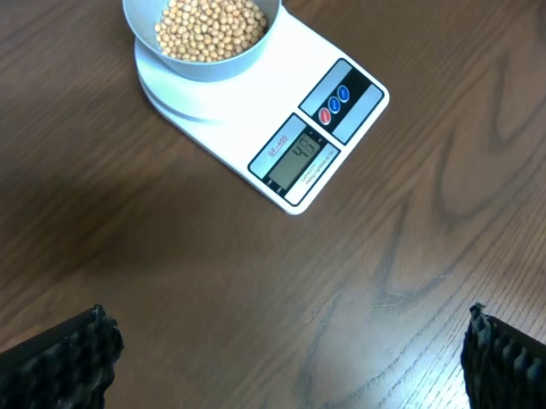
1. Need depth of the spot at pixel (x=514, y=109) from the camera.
Roughly 0.359 meters.
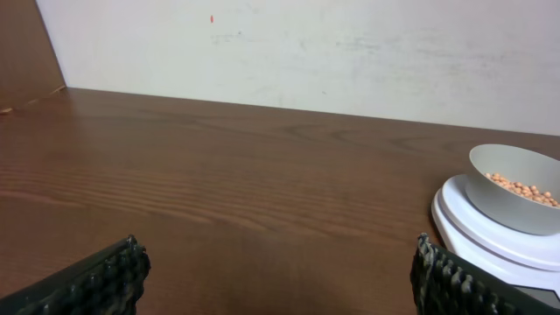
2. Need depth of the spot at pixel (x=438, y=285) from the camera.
Roughly 0.084 meters.
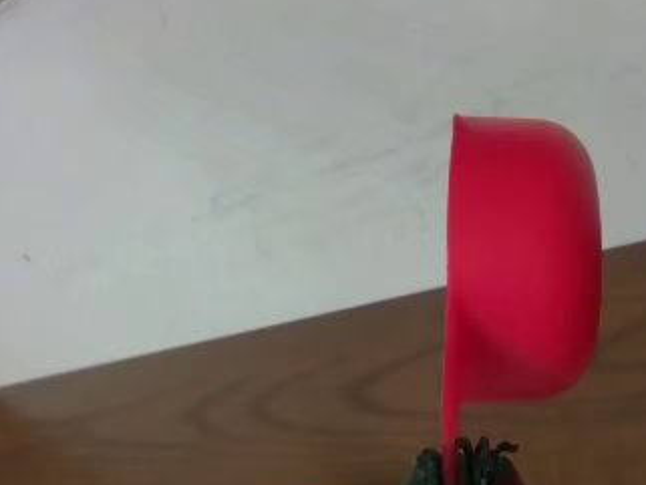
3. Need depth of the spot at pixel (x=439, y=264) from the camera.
Roughly 0.562 meters.
